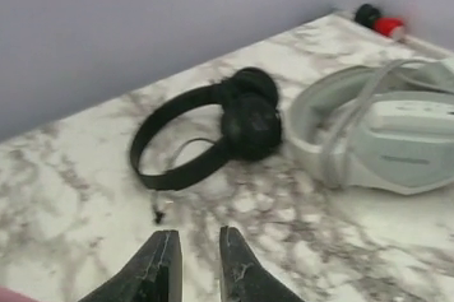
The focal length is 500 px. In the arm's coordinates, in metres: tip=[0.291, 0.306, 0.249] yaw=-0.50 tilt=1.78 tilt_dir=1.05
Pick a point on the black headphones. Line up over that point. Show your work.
Black headphones: at (246, 97)
Going straight down, the gripper lands: below the image
Error right in the image: about 0.020 m
Error up in the image: about 0.366 m
Image right, in the arm's axes = (cos(yaw), sin(yaw)) = (cos(-0.50), sin(-0.50)) = (0.878, -0.479)
Image up, in the arm's axes = (-sin(yaw), cos(yaw)) = (0.479, 0.878)
Move = error right * image right + error up * image up = 0.020 * (0.878, -0.479) + 0.366 * (0.479, 0.878) = (0.193, 0.312) m
Goal = tip + move = (0.291, 0.306) + (0.193, 0.312) = (0.484, 0.618) m
Distance to move = sqrt(0.193^2 + 0.312^2) = 0.367 m
Already lined up (within 0.02 m)? 0.367 >= 0.02, so no
